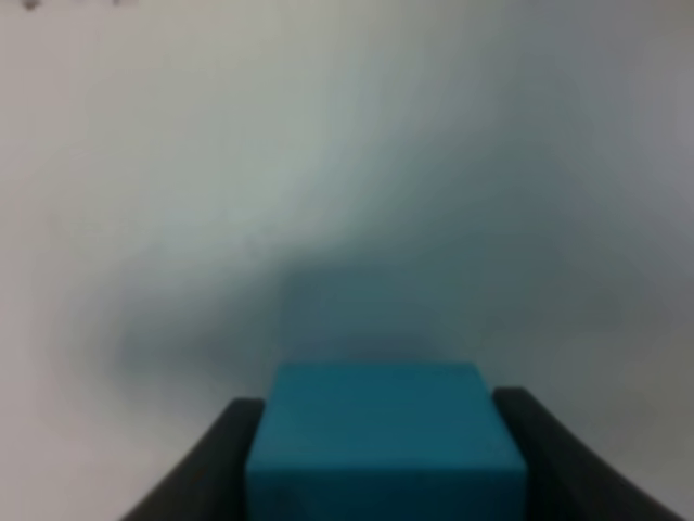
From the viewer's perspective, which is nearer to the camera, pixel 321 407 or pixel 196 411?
pixel 321 407

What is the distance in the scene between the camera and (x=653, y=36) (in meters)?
0.127

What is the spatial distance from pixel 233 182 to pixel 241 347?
1.44 inches

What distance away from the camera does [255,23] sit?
0.435ft

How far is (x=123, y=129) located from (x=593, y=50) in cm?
9.6

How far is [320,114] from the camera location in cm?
13.3

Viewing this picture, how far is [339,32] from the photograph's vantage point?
0.130 meters

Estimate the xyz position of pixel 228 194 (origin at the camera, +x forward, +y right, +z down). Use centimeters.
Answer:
(14.1, -2.6, -1.4)

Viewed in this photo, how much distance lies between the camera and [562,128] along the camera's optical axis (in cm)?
13.0

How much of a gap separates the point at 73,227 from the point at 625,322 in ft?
0.388

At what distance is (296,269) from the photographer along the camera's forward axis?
0.468 ft

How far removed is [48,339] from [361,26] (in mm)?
96

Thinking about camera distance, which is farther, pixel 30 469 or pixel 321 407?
pixel 30 469

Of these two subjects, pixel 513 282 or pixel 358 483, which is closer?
pixel 358 483

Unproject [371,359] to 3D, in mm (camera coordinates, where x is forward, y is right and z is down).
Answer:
(146, 5, 22)

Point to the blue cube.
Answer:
(384, 435)

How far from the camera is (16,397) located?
0.149 metres

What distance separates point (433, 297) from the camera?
0.141m
